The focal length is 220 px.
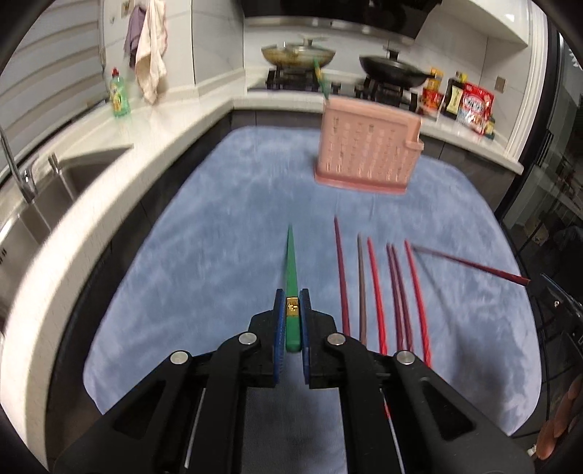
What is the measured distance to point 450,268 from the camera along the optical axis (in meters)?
0.280

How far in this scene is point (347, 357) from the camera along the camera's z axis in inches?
2.55

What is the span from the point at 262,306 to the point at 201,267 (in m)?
0.092

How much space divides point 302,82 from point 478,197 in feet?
2.609

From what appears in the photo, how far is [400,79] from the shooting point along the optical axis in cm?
66.0

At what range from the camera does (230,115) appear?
0.678 m

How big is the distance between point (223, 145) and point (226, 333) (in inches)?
16.74

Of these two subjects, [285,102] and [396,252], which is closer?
[396,252]

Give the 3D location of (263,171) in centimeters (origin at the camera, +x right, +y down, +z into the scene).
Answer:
(-5.4, -12.3, 40.8)

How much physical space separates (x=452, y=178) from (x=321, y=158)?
0.396 meters

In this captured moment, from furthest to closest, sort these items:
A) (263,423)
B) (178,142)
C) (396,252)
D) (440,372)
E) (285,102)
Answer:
(285,102)
(178,142)
(396,252)
(440,372)
(263,423)

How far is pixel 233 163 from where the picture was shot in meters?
0.422

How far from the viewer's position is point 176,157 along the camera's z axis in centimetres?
41.2

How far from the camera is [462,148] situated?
2.118 feet

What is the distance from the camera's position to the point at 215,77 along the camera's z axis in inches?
28.41

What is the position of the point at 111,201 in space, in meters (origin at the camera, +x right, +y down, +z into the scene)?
(-0.272, -0.053, 0.254)

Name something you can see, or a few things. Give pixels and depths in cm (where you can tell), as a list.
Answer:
- blue mat (226,226): 30.7 cm
- green chopstick (291,263)

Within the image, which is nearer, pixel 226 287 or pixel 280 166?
pixel 226 287
